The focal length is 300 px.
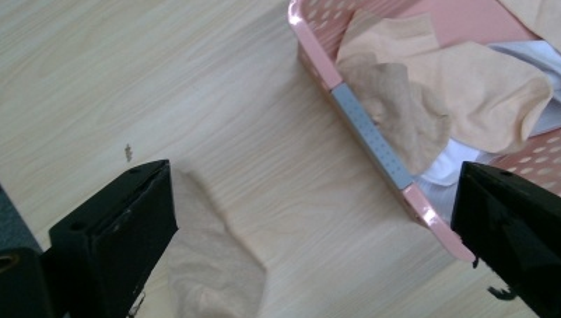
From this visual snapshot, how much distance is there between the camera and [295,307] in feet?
0.896

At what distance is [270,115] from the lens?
28.0 centimetres

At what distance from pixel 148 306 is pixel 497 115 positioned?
34.6 centimetres

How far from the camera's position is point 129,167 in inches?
10.99

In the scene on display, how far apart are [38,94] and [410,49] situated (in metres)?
0.345

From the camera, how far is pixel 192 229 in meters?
0.276

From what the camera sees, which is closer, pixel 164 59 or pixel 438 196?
pixel 438 196

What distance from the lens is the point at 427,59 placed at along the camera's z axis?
0.872 ft

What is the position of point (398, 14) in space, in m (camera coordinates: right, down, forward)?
(0.110, -0.135, 0.280)

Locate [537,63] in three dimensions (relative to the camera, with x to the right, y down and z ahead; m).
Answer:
(0.216, -0.080, 0.249)

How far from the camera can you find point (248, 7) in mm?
283

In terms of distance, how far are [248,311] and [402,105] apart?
0.219 metres

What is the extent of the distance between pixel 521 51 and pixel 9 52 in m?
0.457

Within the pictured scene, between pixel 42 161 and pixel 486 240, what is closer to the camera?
pixel 486 240

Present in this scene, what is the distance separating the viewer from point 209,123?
280 mm

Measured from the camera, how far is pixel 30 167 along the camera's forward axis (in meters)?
0.279

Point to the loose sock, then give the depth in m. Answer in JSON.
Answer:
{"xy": [213, 269], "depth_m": 0.275}

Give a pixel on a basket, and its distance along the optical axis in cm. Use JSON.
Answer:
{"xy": [374, 139], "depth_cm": 19.5}

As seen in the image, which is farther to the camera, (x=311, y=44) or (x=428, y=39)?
(x=428, y=39)
